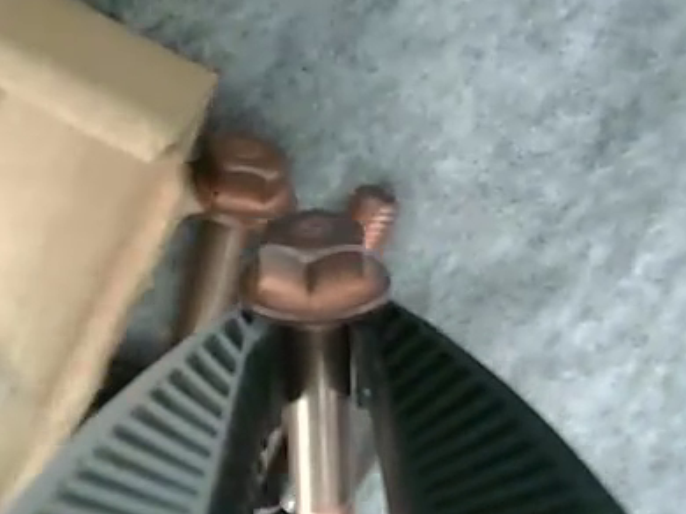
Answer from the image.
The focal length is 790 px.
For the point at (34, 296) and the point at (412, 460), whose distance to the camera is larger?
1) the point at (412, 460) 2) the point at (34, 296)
2
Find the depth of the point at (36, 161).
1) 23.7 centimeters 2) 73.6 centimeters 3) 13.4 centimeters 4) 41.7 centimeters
3
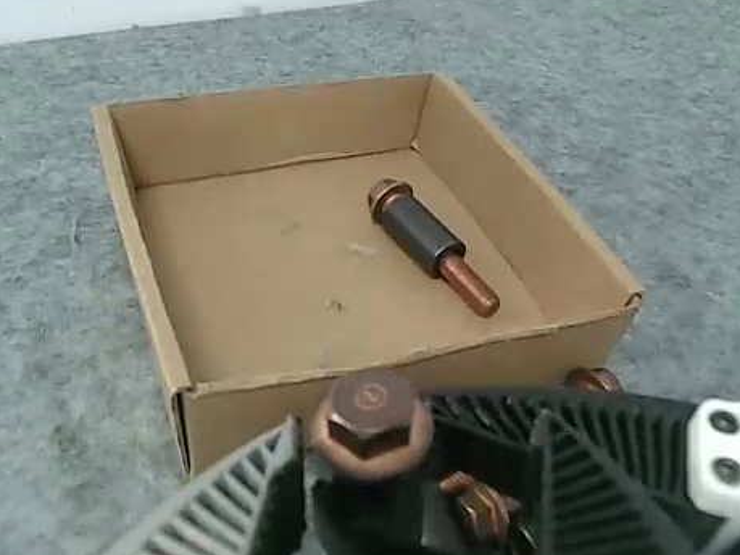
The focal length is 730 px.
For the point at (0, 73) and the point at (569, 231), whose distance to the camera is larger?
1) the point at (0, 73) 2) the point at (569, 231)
1
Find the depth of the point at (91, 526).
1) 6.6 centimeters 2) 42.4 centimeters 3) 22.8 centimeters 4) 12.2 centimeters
3
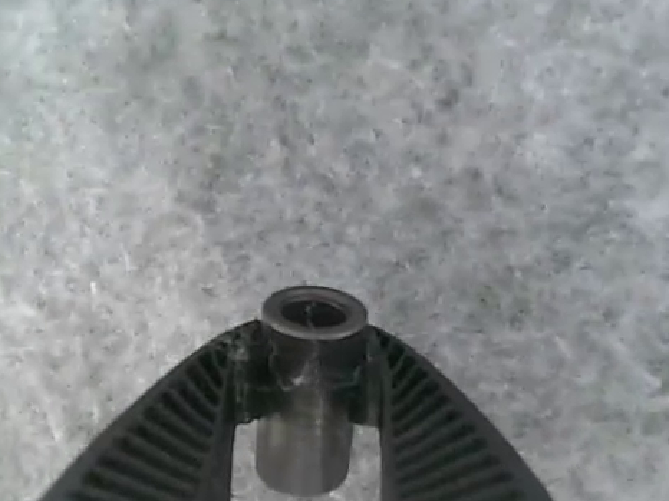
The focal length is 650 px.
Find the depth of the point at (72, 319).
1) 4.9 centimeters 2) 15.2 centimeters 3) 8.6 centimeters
2
